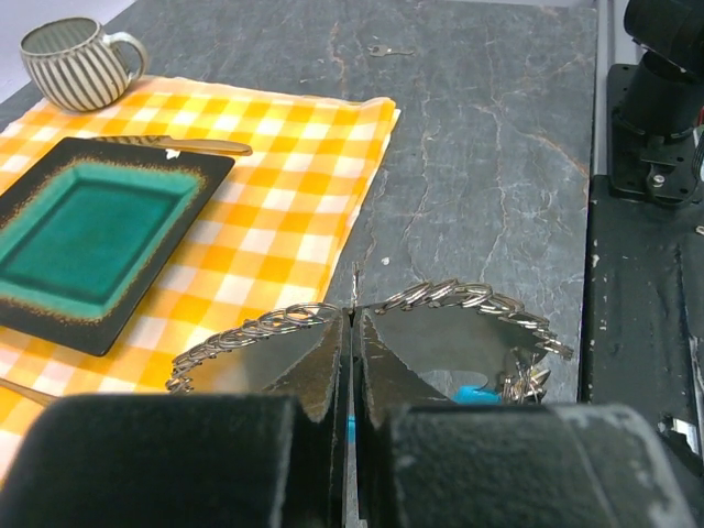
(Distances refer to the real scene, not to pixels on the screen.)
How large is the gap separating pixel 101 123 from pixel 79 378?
1.054ft

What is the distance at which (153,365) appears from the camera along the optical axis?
30.6 cm

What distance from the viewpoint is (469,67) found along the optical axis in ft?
1.649

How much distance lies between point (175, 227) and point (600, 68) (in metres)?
0.484

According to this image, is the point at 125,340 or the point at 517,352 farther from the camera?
the point at 125,340

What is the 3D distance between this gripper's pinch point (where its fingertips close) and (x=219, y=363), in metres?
0.064

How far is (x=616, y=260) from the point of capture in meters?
0.331

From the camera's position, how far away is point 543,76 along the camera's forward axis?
1.580 feet

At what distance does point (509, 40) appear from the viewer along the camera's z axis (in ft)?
1.744

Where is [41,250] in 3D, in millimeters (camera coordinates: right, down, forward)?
(-277, -13, 373)

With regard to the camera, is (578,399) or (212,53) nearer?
(578,399)

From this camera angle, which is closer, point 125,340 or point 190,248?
point 125,340

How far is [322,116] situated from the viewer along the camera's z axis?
463 millimetres

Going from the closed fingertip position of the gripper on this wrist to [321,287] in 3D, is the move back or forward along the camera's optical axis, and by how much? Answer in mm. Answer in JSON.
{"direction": "forward", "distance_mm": 184}

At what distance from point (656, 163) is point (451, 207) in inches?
7.17

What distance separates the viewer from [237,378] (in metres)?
0.178

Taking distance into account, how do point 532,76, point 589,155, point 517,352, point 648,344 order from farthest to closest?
1. point 532,76
2. point 589,155
3. point 648,344
4. point 517,352

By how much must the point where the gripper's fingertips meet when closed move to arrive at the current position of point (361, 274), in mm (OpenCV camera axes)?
(4, -11, 195)

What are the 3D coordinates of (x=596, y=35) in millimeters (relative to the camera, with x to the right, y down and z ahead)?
(292, -281, 523)

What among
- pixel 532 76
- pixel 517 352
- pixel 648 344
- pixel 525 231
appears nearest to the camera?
pixel 517 352

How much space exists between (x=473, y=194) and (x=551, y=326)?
13.7 cm

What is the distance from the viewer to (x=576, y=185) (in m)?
0.382

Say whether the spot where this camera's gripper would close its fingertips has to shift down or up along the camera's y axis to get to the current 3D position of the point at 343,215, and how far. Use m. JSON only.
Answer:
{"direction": "up", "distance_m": 0.061}

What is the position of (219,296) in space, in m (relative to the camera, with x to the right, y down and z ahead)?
(-0.108, 0.024, 0.337)

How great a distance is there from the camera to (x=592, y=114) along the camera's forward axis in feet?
1.430

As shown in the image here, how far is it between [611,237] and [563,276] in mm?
58
